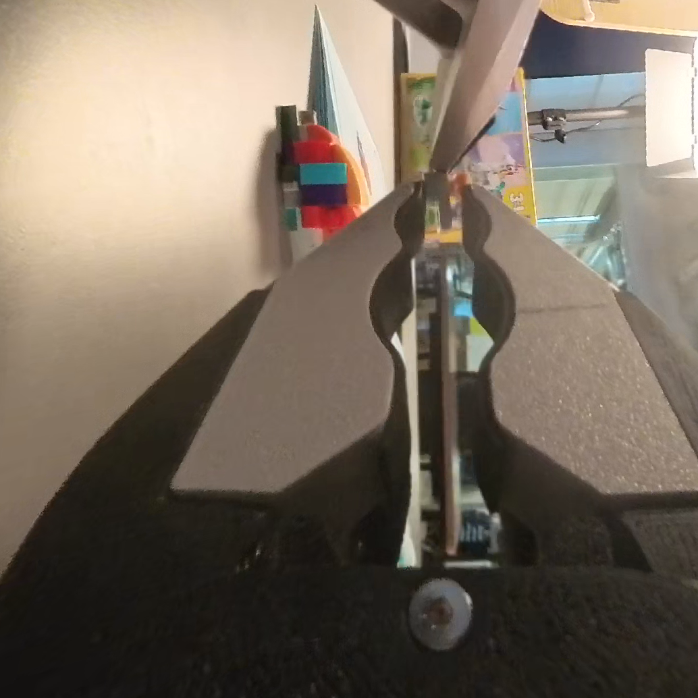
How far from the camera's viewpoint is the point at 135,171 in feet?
0.39

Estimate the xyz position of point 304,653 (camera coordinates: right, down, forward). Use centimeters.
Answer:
(-0.3, 2.5, 5.6)

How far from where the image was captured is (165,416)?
0.08m

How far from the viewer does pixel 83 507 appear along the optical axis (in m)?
0.07

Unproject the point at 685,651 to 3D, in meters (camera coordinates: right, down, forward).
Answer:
(0.030, 0.026, 0.050)

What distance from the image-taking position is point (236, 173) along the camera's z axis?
0.17 meters

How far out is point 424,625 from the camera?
0.06 metres

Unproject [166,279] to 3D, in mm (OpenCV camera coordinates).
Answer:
(-40, -19, 133)

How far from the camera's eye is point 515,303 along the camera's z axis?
0.09 metres

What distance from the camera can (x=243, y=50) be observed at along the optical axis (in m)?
0.17

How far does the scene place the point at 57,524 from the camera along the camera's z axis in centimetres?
7.4

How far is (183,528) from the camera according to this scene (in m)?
0.07
